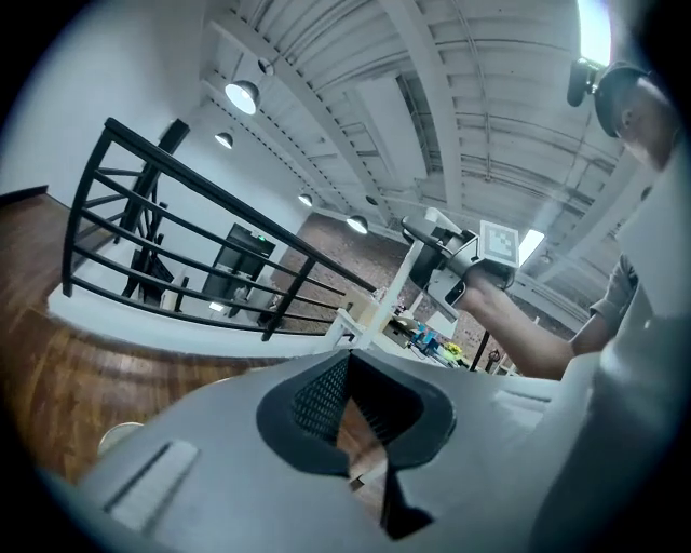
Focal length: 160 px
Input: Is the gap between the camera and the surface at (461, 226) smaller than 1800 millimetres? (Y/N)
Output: N
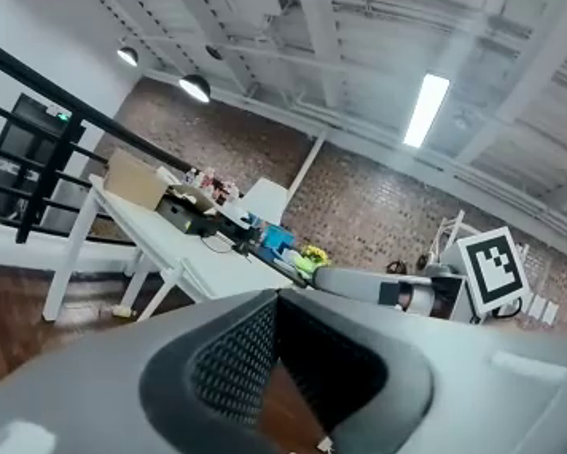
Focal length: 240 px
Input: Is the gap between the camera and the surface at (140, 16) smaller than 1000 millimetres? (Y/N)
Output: N
